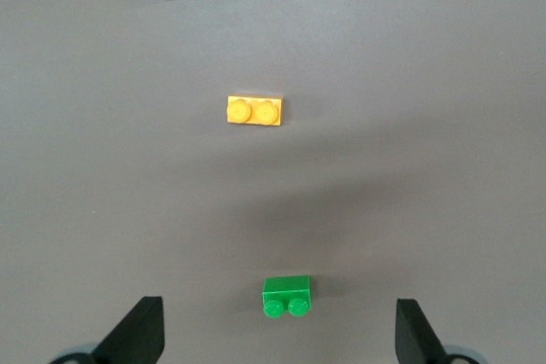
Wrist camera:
### If the gripper sweeps from the far left of the camera view to the far right, does it pass the yellow block at (261,111) after or before passing its current position?
a: after
b: before
b

### If you push the yellow block at (261,111) sideways from its left side, as seen from the camera, does it move away from the gripper or toward the gripper?
a: toward the gripper
b: away from the gripper
a

